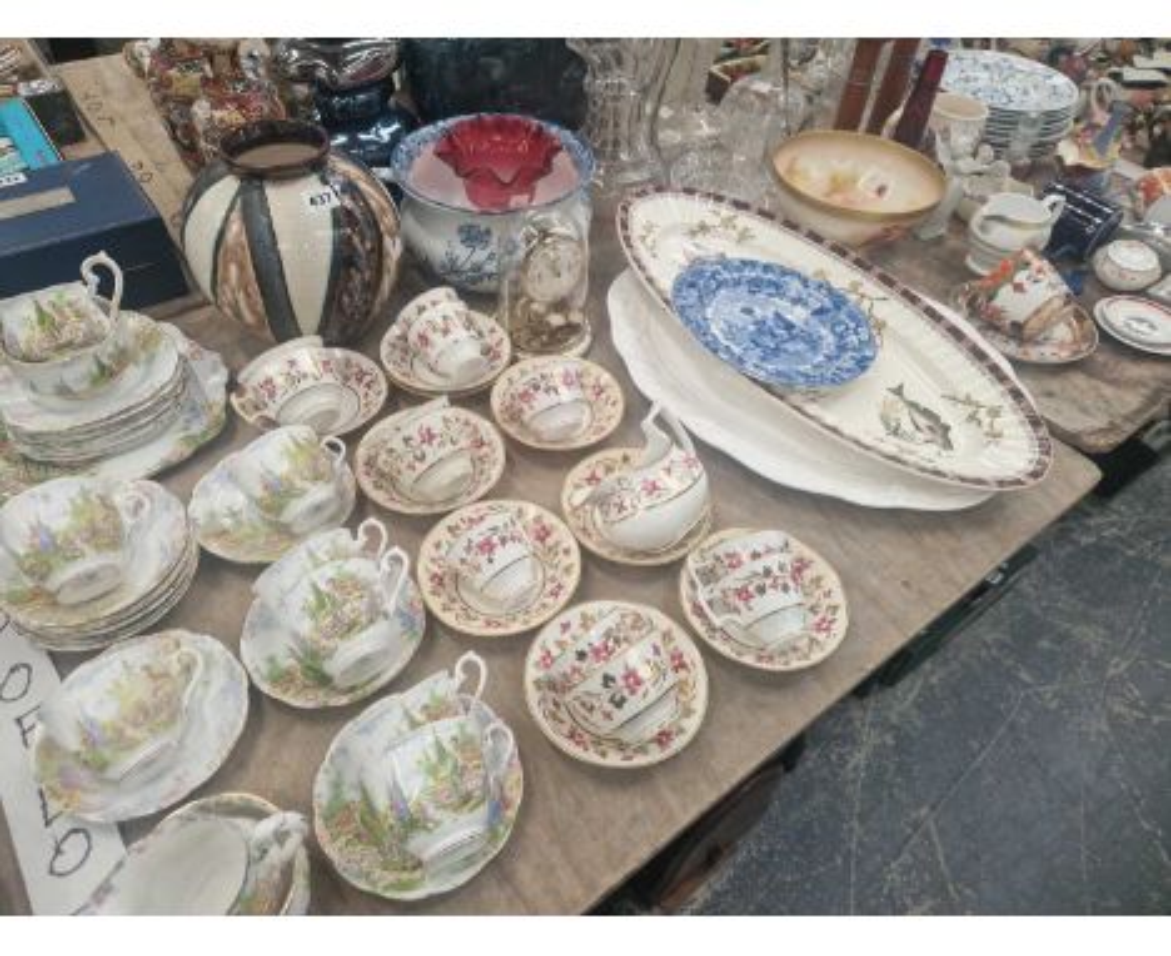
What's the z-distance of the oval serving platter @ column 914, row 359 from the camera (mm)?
1068mm
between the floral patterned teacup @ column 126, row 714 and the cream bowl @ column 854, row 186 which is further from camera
the cream bowl
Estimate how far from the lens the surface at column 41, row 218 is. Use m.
1.011m
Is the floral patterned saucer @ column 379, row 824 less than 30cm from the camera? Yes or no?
no
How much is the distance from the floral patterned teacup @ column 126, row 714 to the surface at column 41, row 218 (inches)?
20.8in
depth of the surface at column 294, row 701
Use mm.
785mm
